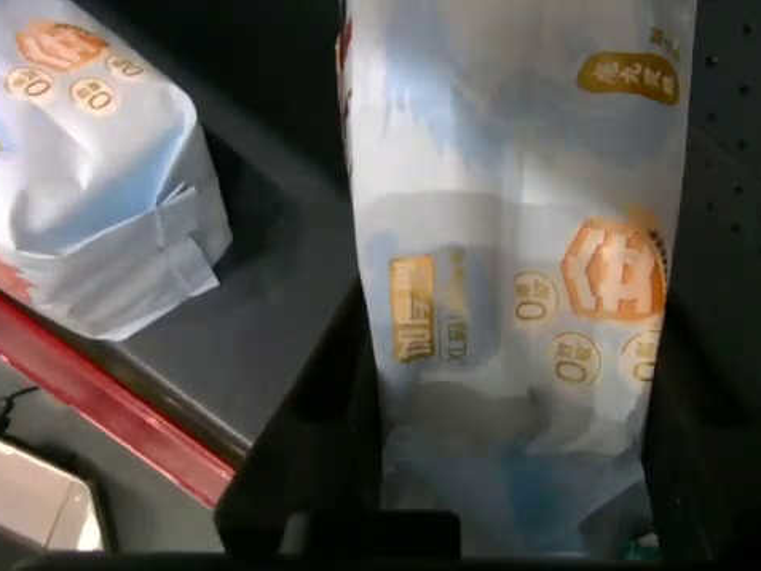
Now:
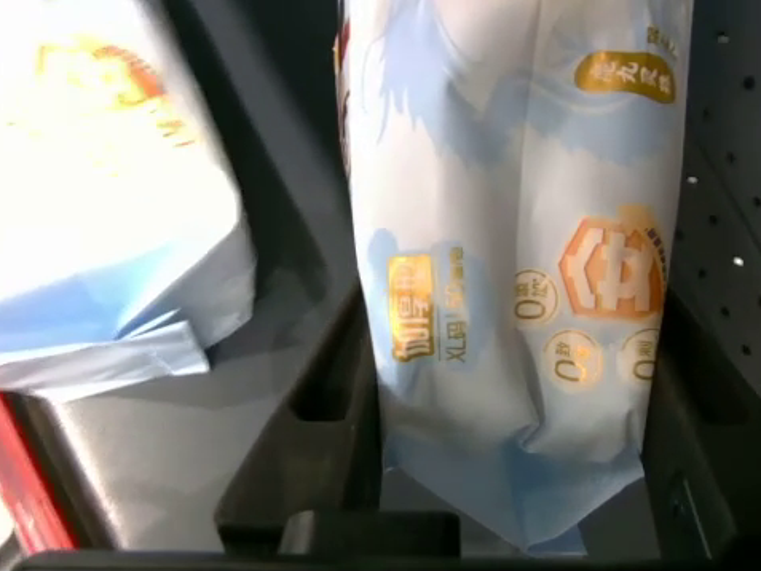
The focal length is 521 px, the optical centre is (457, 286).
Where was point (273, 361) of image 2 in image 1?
[264, 263]
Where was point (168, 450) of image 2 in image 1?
[216, 347]
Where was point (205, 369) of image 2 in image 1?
[216, 283]
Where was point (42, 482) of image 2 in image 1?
[137, 396]
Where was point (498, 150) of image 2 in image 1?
moved
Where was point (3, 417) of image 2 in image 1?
[86, 363]
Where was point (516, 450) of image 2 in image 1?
moved
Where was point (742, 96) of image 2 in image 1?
out of view
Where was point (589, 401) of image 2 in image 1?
moved
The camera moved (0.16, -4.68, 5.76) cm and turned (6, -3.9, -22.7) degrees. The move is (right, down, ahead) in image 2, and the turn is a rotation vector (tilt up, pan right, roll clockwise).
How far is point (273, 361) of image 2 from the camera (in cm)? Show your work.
In image 1: (264, 263)
Lens distortion: small
Corrected for the turn = (264, 263) rotated by (-6, 3.9, 22.7) degrees = (316, 252)
Parallax in y = 252 - 361 = -109 px
Pixels from centre = 252 - 286 = -34 px
Depth = (focal length × move down - pixels from centre × move ahead) / parallax = (521 × (-4.68) - (-34) × 5.76) / (-109) = (-2438.28 - (-195.84)) / (-109) = -2242.44 / (-109) = 20.6 cm
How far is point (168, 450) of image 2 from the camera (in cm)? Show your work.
In image 1: (216, 347)
Lens distortion: small
Corrected for the turn = (216, 347) rotated by (-6, 3.9, 22.7) degrees = (240, 309)
Parallax in y = 309 - 450 = -141 px
Pixels from centre = 309 - 286 = 23 px
Depth = (focal length × move down - pixels from centre × move ahead) / parallax = (521 × (-4.68) - 23 × 5.76) / (-141) = (-2438.28 - 132.48) / (-141) = -2570.76 / (-141) = 18.2 cm
